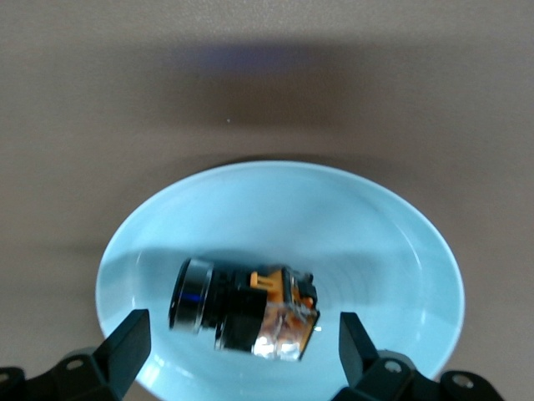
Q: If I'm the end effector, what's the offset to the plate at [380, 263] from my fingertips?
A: Estimate: 2.7 inches right, 1.1 inches up and 0.2 inches forward.
